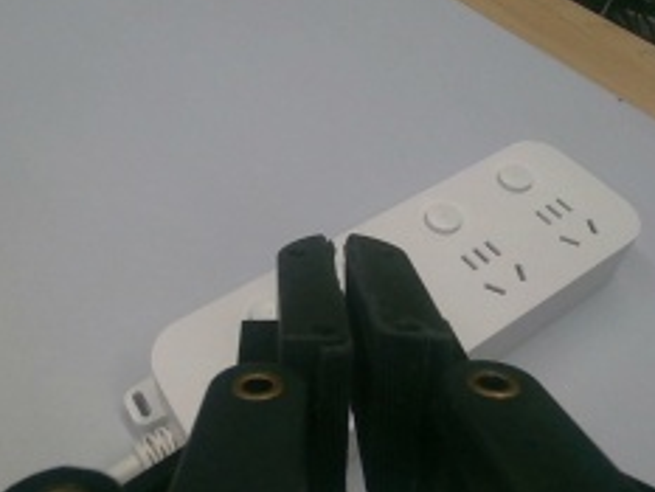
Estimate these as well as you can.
Query: Estimate the real-world distance between the point at (541, 417) and the power strip at pixel (501, 251). Answer in a sentence.
Result: The straight-line distance between the point at (541, 417) and the power strip at pixel (501, 251) is 18.9 cm.
Query: In this picture, how far from the camera is the point at (496, 324)? Answer in a sentence.
Result: The camera's distance to the point at (496, 324) comes out to 22.8 cm.
Query: what depth is the point at (82, 18) at
Answer in a sentence.
Result: The point at (82, 18) has a depth from the camera of 38.3 cm.
